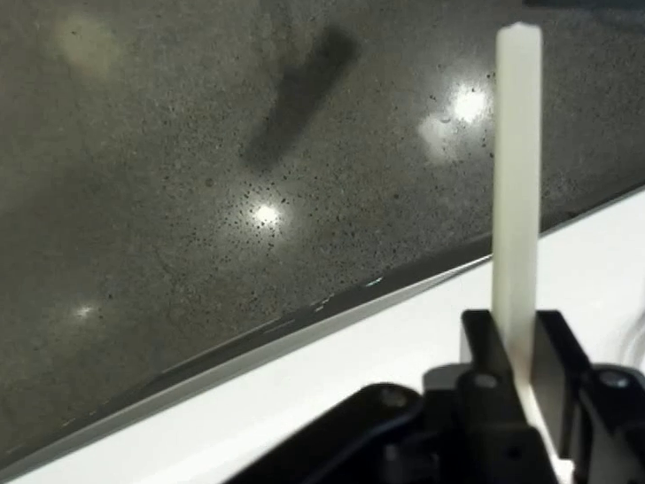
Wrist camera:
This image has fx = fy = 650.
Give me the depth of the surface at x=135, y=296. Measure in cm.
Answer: about 143.1 centimetres
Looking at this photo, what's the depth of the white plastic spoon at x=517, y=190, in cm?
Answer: about 15.1 centimetres
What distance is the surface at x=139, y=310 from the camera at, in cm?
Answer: about 143.1 centimetres
